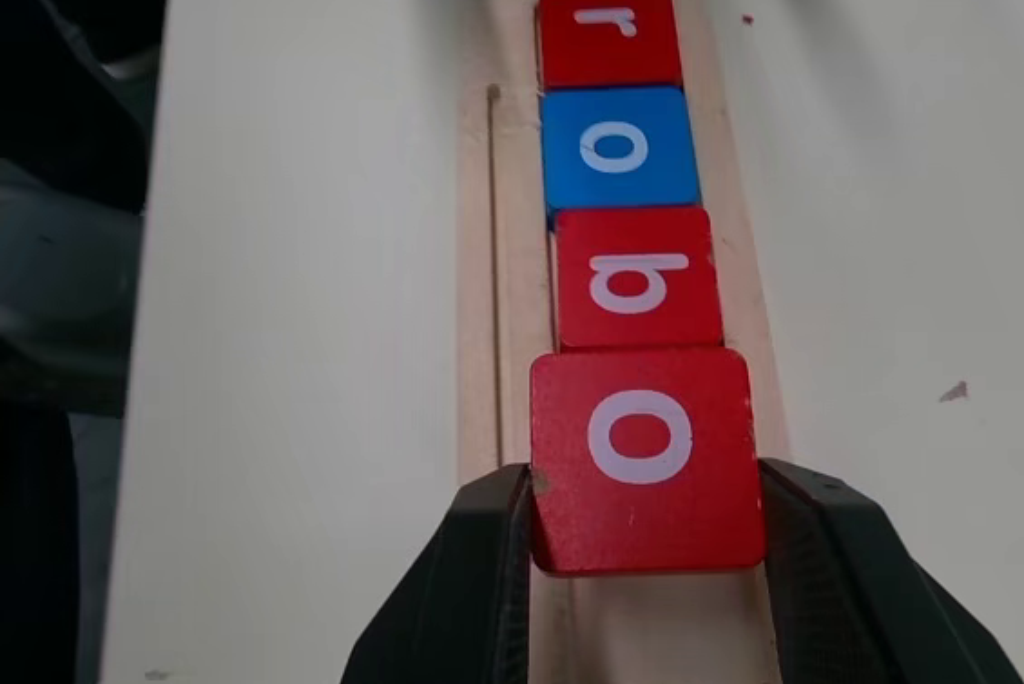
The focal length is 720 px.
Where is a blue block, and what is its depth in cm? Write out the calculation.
Position in the image: (618, 146)
Opposite edges: (544, 155), (692, 142)
Apparent size = √((692 − 544)² + (155 − 142)²) = 149 px
Physical size ≈ 2.9 cm
Depth = focal length × physical size / apparent size = 720 × 2.9 / 149 = 14.0 cm
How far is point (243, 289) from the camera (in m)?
0.140
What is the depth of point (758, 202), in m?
0.145
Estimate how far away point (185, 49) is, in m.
0.160
